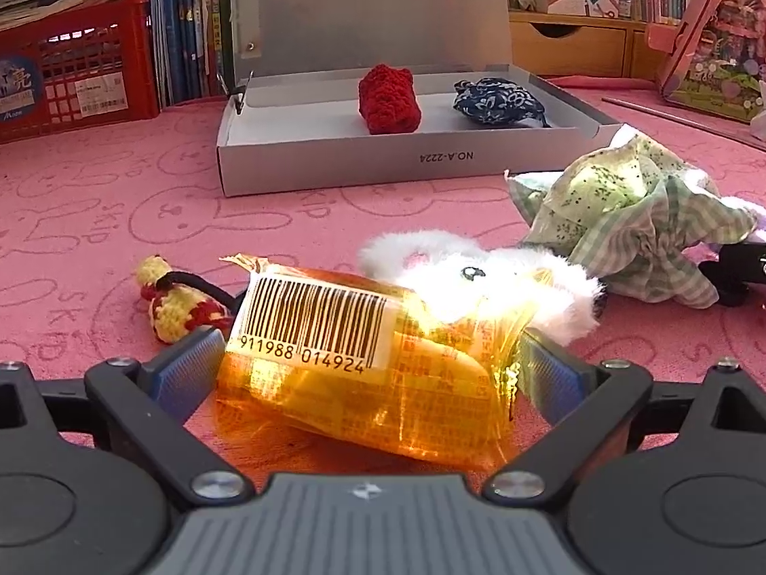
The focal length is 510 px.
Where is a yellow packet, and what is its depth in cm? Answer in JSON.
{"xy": [345, 357], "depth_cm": 12.9}
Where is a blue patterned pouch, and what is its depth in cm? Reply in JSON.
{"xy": [492, 100], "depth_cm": 41.8}
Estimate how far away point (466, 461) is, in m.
0.122
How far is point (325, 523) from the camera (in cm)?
5.3
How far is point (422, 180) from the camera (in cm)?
34.1
